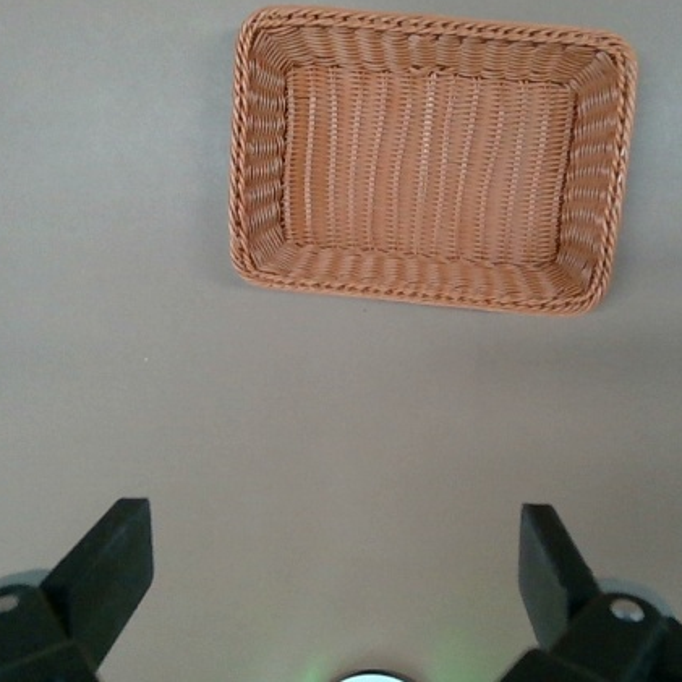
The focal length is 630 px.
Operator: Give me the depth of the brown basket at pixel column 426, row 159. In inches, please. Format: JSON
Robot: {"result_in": 23.8}
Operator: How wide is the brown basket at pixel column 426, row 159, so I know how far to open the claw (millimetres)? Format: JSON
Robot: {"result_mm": 245}
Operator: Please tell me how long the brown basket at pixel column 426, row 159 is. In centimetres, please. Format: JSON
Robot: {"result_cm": 34.3}
